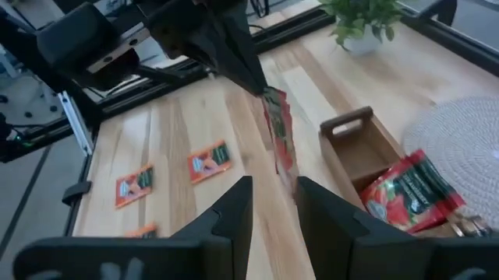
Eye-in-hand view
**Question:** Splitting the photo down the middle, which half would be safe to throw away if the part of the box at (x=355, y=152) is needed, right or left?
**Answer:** Left.

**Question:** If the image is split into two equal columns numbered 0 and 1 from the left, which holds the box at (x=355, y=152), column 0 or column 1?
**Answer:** Column 1.

